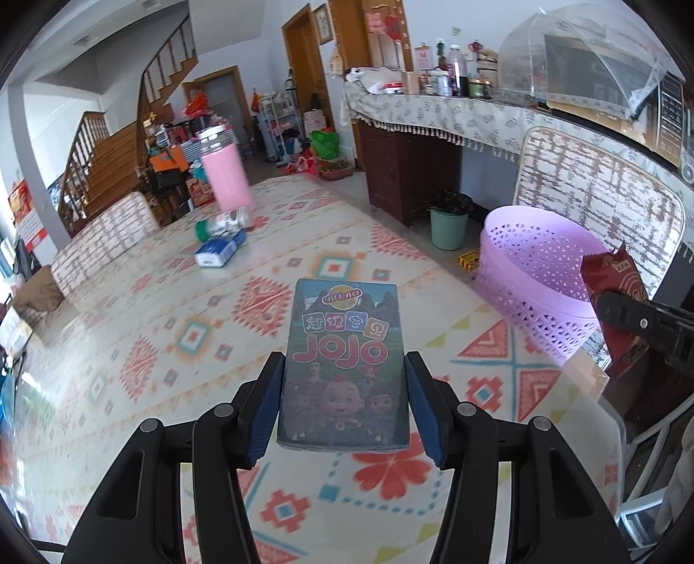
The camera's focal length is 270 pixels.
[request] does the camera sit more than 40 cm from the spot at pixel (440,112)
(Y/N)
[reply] Y.
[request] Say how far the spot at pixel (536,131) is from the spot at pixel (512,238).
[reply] 30.9 cm.
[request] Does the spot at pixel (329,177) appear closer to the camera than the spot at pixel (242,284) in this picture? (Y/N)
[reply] N.
